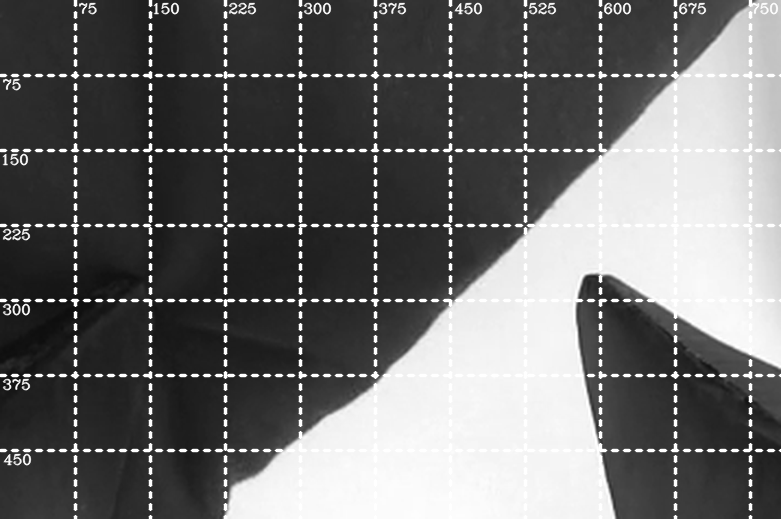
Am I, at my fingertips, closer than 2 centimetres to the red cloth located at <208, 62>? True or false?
false

